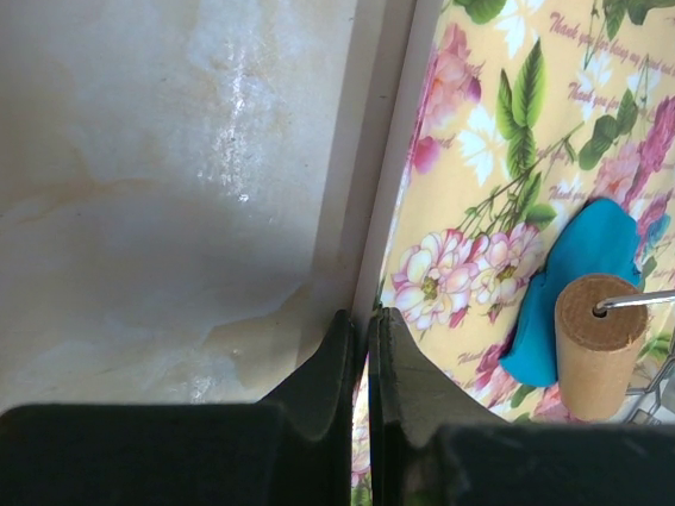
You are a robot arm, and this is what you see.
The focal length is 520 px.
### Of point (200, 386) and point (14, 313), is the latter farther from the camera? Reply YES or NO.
NO

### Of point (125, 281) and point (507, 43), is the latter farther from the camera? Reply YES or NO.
YES

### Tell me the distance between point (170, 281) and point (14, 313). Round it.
Straight line: 1 inch.

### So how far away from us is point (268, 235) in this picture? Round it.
Close to 5 inches.

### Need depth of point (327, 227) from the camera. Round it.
Its depth is about 5 inches.

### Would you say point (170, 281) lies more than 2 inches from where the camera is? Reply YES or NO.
YES

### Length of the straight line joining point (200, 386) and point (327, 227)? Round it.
Around 2 inches.

